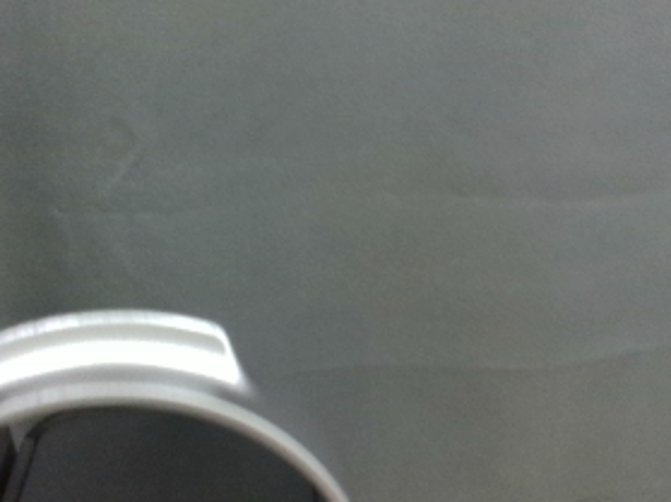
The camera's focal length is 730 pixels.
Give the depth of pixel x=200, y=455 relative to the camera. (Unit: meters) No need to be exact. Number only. 0.30
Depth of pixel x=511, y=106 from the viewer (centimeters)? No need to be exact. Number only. 46
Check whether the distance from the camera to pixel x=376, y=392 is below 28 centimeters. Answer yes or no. no
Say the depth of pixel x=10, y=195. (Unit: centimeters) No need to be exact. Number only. 42
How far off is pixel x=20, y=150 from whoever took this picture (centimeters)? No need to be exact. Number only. 41
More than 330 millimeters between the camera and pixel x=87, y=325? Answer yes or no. no
